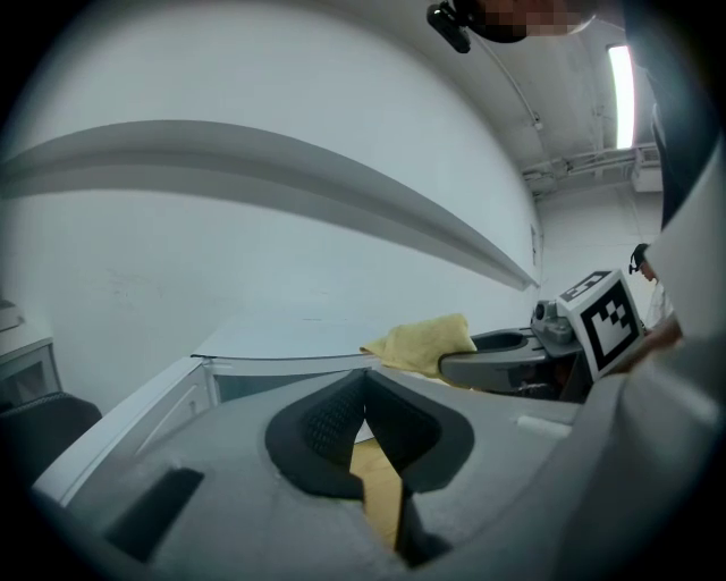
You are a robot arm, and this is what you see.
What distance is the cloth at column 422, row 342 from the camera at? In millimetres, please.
178 millimetres.
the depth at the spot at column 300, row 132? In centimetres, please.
35.3 centimetres.
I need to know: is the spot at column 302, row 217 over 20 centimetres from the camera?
Yes.
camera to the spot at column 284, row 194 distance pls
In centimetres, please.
49.6 centimetres.
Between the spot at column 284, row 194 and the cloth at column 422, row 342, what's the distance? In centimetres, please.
58.3 centimetres.
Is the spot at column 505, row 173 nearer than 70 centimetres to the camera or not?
No.
